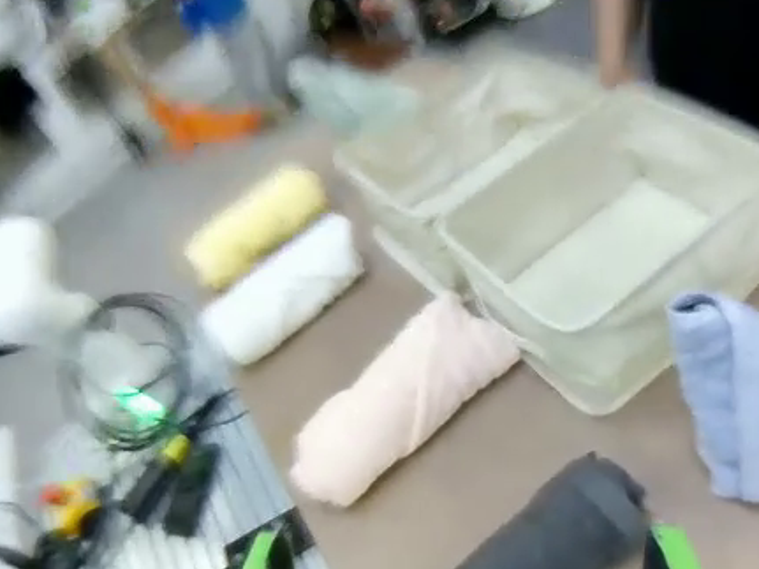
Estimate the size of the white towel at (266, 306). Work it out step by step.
Physical size ≈ 20.9 cm
Endpoints: (218, 344), (353, 239)
Apparent size = √((353 − 218)² + (344 − 239)²) = 171 px
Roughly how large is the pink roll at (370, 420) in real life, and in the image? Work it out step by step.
Physical size ≈ 24.5 cm
Endpoints: (296, 485), (486, 320)
Apparent size = √((486 − 296)² + (485 − 320)²) = 252 px
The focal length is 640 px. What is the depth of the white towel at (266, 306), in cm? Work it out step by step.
Depth = focal length × physical size ÷ apparent size = 640 × 20.9 ÷ 171 = 78.2 cm
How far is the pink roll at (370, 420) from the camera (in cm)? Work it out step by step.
Depth = focal length × physical size ÷ apparent size = 640 × 24.5 ÷ 252 = 62.2 cm
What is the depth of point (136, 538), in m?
0.860
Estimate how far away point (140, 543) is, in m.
0.852
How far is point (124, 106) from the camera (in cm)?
355.7
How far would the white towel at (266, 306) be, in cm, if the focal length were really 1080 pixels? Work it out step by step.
Depth = focal length × physical size ÷ apparent size = 1080 × 20.9 ÷ 171 = 132.0 cm
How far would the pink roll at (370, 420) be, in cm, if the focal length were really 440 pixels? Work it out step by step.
Depth = focal length × physical size ÷ apparent size = 440 × 24.5 ÷ 252 = 42.8 cm
